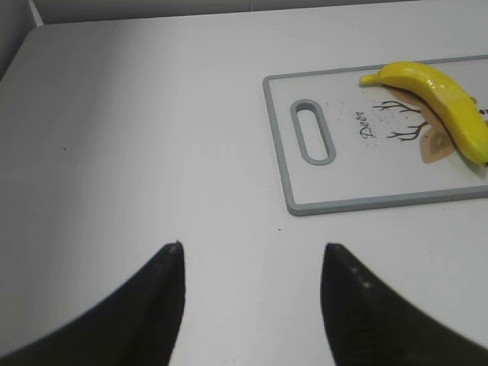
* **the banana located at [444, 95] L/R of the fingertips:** right
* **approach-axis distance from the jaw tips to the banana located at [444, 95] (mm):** 346
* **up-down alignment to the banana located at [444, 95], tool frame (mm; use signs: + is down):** -2
